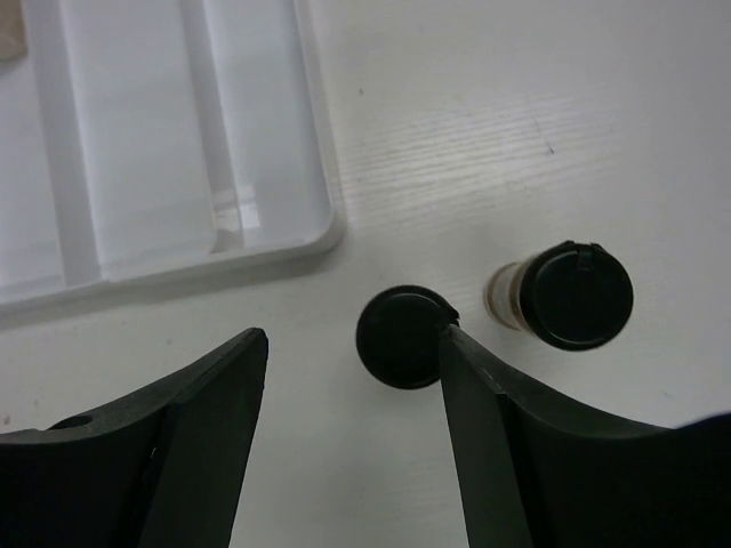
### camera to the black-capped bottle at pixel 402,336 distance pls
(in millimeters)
173 millimeters

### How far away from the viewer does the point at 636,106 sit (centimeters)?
26.6 centimeters

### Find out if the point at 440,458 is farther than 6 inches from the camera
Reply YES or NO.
YES

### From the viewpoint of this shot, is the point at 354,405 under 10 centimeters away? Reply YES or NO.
NO

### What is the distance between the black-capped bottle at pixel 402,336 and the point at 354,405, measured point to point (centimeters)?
11.8 centimeters

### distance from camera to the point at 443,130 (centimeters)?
27.8 centimeters

